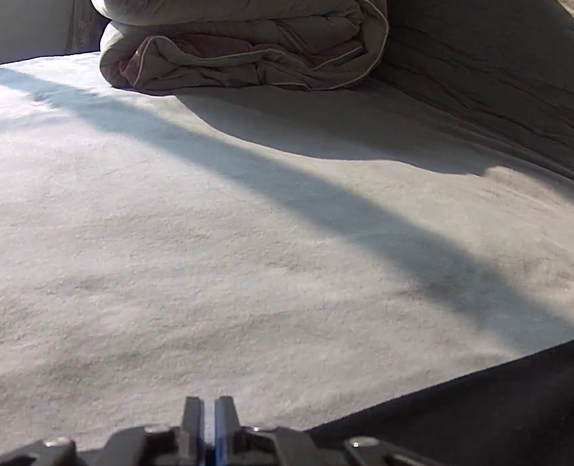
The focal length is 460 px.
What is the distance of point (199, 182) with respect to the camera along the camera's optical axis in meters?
0.353

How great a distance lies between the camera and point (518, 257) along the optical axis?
0.323 metres

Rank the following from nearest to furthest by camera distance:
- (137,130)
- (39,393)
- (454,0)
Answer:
1. (39,393)
2. (137,130)
3. (454,0)

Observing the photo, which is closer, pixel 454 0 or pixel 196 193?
pixel 196 193

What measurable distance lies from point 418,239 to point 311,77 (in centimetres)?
51.1

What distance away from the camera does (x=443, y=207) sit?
14.75 inches

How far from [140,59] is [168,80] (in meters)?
0.054

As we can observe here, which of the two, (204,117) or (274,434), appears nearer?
(274,434)

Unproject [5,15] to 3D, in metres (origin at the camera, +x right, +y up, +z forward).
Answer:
(-1.207, 1.055, 1.659)

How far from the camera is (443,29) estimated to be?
2.535ft

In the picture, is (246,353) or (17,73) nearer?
(246,353)

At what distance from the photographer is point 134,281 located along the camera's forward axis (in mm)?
234

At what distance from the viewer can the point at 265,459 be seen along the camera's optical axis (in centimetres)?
9.1

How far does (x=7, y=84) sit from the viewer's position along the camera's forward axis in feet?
2.312

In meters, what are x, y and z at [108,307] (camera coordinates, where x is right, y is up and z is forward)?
(-0.087, -0.036, 0.213)

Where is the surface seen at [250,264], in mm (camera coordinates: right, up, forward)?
(-21, -18, 265)

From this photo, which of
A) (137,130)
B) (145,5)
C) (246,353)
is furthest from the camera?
(145,5)

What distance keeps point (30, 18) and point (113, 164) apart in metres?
1.922

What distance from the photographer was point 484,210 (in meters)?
0.380

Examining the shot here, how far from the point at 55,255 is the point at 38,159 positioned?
17.9 cm

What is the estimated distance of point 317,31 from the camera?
29.43 inches

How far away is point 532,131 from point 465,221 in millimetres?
362

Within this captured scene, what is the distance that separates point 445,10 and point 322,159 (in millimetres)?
550
